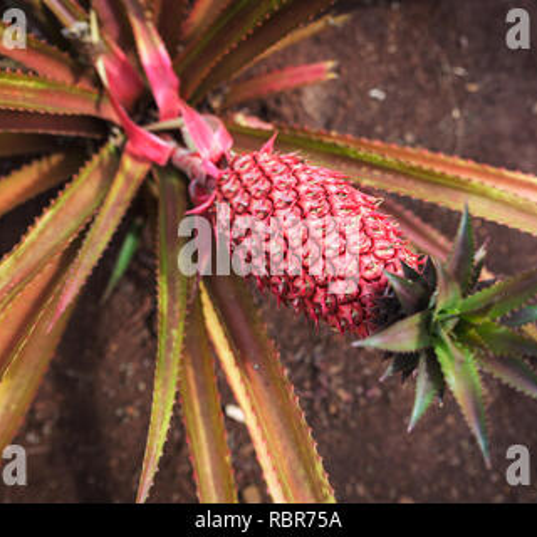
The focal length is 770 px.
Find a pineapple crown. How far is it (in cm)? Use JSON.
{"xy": [465, 333], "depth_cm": 41.9}
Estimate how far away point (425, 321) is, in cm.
41.6
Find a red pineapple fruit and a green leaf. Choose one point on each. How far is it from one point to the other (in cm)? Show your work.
Red pineapple fruit: at (383, 281), depth ~ 45.8 cm
Green leaf: at (165, 319), depth ~ 53.6 cm
Gap in the image plane ~ 14.3 cm
Depth gap = 53.6 - 45.8 = 7.8 cm
Total distance = sqrt(gap in the image plane**2 + depth gap**2) = sqrt(14.3**2 + 7.8**2) = 16.3 cm
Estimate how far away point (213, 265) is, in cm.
59.7
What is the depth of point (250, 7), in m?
0.55
